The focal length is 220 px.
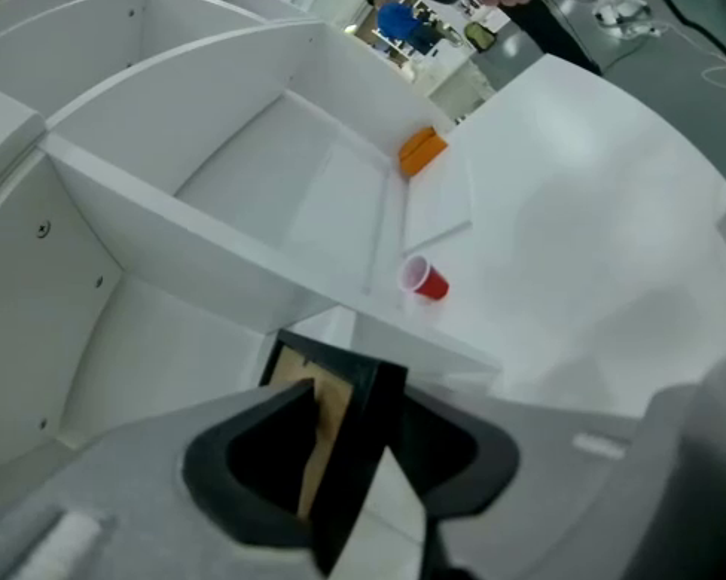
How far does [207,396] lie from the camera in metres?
0.25

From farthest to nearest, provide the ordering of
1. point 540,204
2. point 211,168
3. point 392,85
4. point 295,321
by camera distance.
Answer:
point 392,85 > point 211,168 > point 540,204 > point 295,321

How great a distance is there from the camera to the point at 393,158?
0.71m

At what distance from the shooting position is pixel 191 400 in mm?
237

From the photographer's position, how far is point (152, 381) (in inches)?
8.33

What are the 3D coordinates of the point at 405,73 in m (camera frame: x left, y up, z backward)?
(-0.298, 1.311, -1.026)

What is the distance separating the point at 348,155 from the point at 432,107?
0.30m

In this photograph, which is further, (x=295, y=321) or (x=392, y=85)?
(x=392, y=85)

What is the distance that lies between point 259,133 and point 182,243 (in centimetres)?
49.0

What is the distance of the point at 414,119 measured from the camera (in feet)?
1.93

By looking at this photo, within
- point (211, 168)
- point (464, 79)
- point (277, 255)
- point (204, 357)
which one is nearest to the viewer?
point (277, 255)

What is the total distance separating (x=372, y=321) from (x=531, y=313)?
0.817 feet

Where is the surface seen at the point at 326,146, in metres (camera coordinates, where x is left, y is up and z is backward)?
(0.096, 0.405, -0.555)

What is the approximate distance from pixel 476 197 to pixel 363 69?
49.2 centimetres

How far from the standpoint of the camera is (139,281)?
223 millimetres

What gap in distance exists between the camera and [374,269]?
0.51 meters

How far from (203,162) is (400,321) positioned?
0.46 metres

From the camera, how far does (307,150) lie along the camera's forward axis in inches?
19.97

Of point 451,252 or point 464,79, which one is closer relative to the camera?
point 451,252

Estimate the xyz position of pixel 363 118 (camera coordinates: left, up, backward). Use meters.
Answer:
(-0.014, 0.548, -0.605)

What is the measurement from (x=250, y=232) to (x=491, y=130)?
61.3 centimetres

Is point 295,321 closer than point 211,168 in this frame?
Yes

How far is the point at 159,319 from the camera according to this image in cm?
23.5
